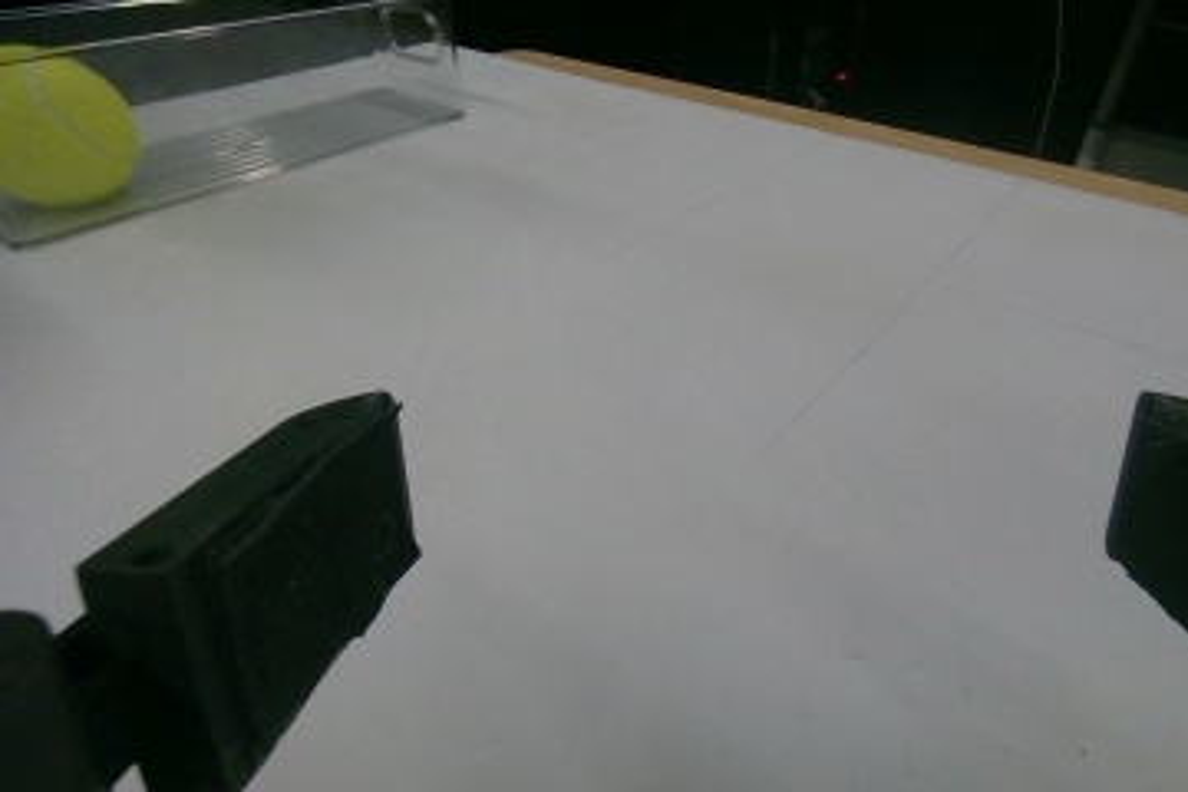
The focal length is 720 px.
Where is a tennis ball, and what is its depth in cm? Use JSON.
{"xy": [70, 143], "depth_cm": 30.5}
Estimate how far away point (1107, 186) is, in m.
0.426
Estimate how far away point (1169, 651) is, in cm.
16.4
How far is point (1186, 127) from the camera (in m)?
1.372
